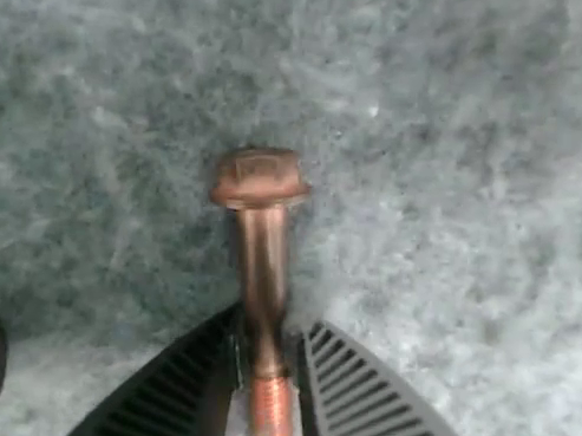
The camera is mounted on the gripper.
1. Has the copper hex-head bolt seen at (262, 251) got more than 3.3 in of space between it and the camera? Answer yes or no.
Yes.
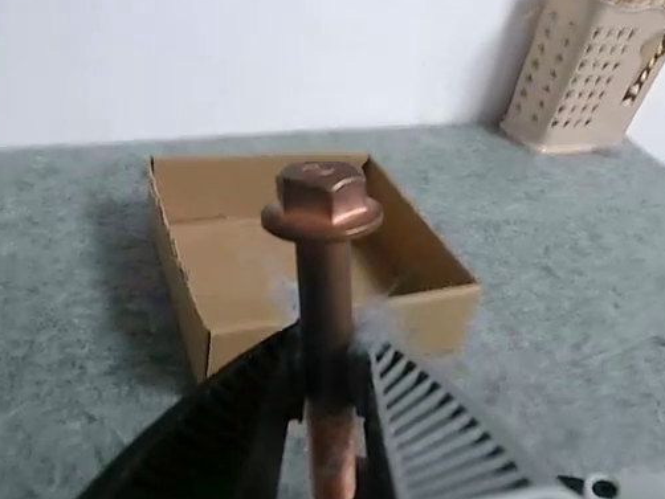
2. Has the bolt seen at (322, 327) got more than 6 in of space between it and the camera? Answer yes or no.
No.
